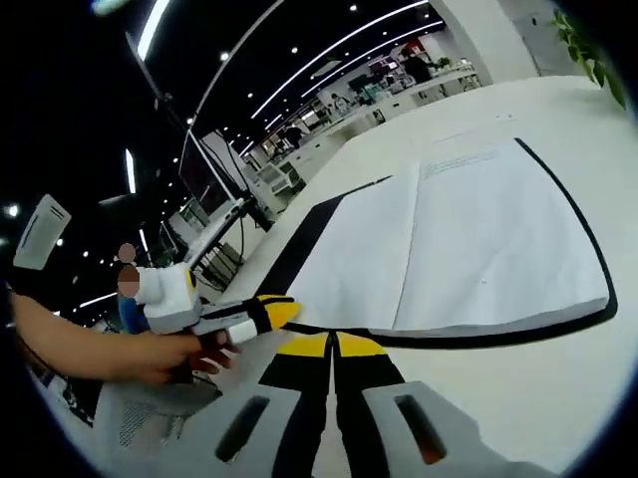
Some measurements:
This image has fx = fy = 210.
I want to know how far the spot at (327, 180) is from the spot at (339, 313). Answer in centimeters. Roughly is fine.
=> Roughly 52 cm.
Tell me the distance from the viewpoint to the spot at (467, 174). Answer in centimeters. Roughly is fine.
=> 22 cm.
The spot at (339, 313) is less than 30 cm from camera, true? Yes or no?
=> yes
